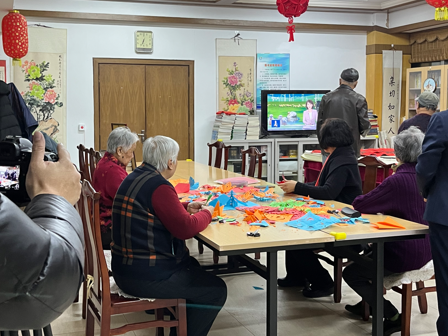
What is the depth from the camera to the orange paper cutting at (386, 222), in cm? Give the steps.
Edges: (373, 227), (405, 227)
True size parallel to the image plane ~ 16.0 cm
Apparent size = 405 - 373 = 32 px
Focal length ~ 490 px
Depth = focal length * true size / apparent size = 490 * 16.0 / 32 = 245.0 cm
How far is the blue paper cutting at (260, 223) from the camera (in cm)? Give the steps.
Edges: (248, 223), (268, 223)
True size parallel to the image plane ~ 10.5 cm
Apparent size = 268 - 248 = 20 px
Depth = focal length * true size / apparent size = 490 * 10.5 / 20 = 257.2 cm
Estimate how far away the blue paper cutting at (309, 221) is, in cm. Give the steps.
Edges: (285, 224), (341, 221)
True size parallel to the image plane ~ 28.9 cm
Apparent size = sqrt((341 - 285)**2 + (224 - 221)**2) = 56 px
Depth = focal length * true size / apparent size = 490 * 28.9 / 56 = 252.9 cm
